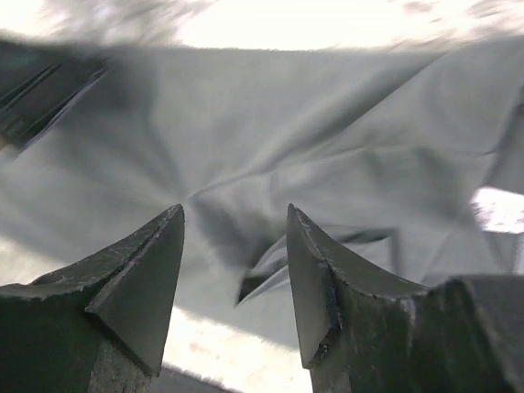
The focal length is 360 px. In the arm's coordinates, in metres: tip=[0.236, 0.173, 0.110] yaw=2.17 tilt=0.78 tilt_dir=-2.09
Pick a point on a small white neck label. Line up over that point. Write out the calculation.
Small white neck label: at (500, 210)
Where the gripper would land: (299, 173)
Offset right in the picture ≈ 0.115 m
Offset up in the picture ≈ -0.013 m
Picture right, in the arm's axes = (cos(yaw), sin(yaw)) = (cos(2.17), sin(2.17)) = (-0.564, 0.826)
Picture up, in the arm's axes = (-sin(yaw), cos(yaw)) = (-0.826, -0.564)
Move = offset right × picture right + offset up × picture up = 0.115 × (-0.564, 0.826) + (-0.013) × (-0.826, -0.564) = (-0.054, 0.102) m
New position = tip + move = (0.236, 0.173) + (-0.054, 0.102) = (0.182, 0.275) m
Length of the move = √((-0.054)² + 0.102²) = 0.115 m
Lined up before moving (within 0.02 m)? 0.115 ≥ 0.02, so no
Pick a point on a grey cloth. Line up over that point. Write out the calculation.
Grey cloth: at (382, 143)
Where the gripper would land: (299, 173)
Offset right in the picture ≈ 0.050 m
Offset up in the picture ≈ 0.022 m
Picture right, in the arm's axes = (cos(yaw), sin(yaw)) = (cos(2.17), sin(2.17)) = (-0.564, 0.826)
Picture up, in the arm's axes = (-sin(yaw), cos(yaw)) = (-0.826, -0.564)
Move = offset right × picture right + offset up × picture up = 0.050 × (-0.564, 0.826) + 0.022 × (-0.826, -0.564) = (-0.046, 0.029) m
New position = tip + move = (0.236, 0.173) + (-0.046, 0.029) = (0.190, 0.202) m
Length of the move = √((-0.046)² + 0.029²) = 0.054 m
Lined up before moving (within 0.02 m)? 0.054 ≥ 0.02, so no
